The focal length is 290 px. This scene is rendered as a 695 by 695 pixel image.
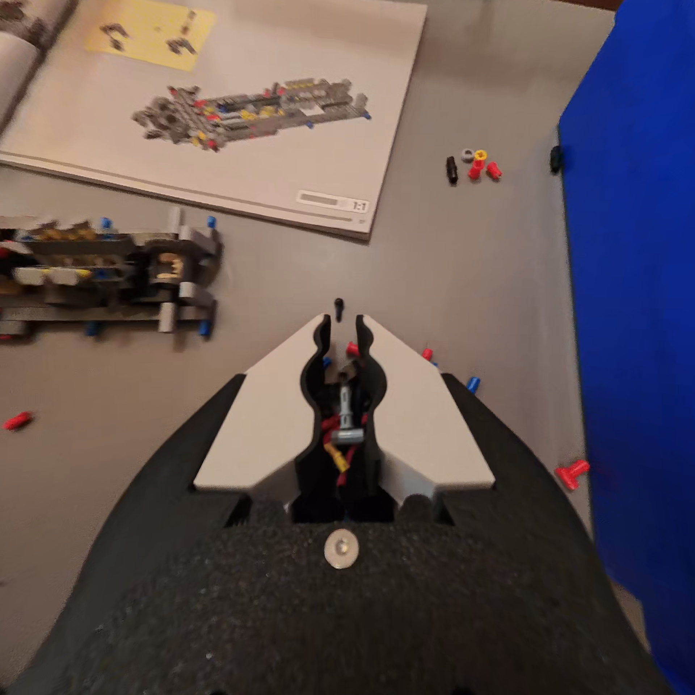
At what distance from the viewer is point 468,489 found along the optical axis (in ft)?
0.21

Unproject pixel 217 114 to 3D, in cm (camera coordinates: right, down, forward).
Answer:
(-8.9, -15.9, 20.0)

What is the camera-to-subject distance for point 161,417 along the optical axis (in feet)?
0.52

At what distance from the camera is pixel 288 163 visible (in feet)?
0.63

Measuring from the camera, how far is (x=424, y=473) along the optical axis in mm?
65

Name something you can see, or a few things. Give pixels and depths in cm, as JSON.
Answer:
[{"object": "small black pin", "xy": [338, 308], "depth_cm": 16.8}]

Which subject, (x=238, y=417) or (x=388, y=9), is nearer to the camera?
(x=238, y=417)

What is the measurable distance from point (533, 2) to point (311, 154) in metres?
0.21

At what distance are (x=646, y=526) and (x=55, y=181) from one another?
0.37 meters

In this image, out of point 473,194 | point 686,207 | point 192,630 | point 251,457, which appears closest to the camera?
point 192,630

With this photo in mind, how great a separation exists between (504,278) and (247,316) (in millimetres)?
153

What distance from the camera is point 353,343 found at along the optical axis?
0.529 ft

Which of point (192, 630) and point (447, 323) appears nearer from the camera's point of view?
point (192, 630)

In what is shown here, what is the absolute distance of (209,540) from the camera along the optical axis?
51mm

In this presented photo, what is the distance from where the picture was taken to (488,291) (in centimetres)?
17.2

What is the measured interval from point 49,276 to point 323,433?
0.15 m

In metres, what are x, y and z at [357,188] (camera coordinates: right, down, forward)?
(0.006, -0.101, 0.185)

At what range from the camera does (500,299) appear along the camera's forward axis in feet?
0.56
